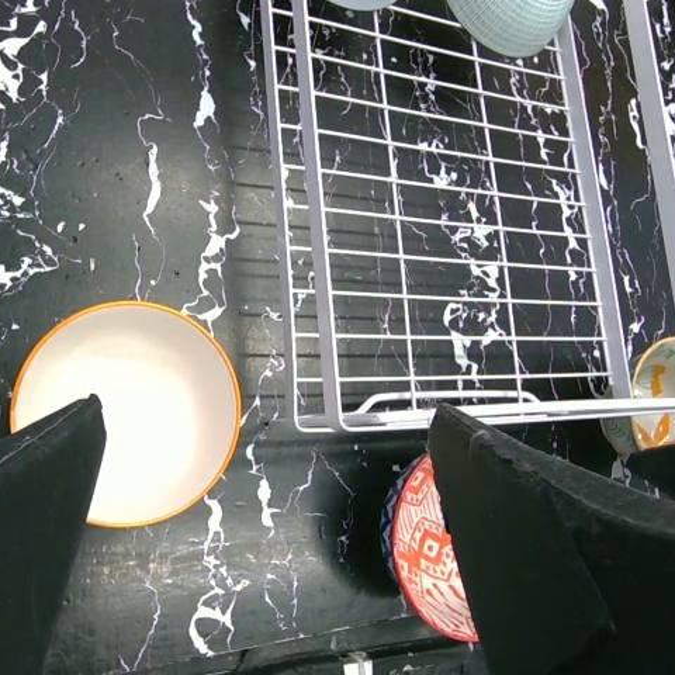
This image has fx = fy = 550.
Prompt: How far in front of the tool tip does the cream-tan bowl at column 161, row 373 sit along the gripper's axis, ignoring sideways offset, in inches? Roughly is fine.
Response: 4 in.

Prompt: Please find the distance between the red patterned bowl at column 429, row 577 and the gripper's fingertips. I need it in inches. Roughly is fine.
Response: 11 in.

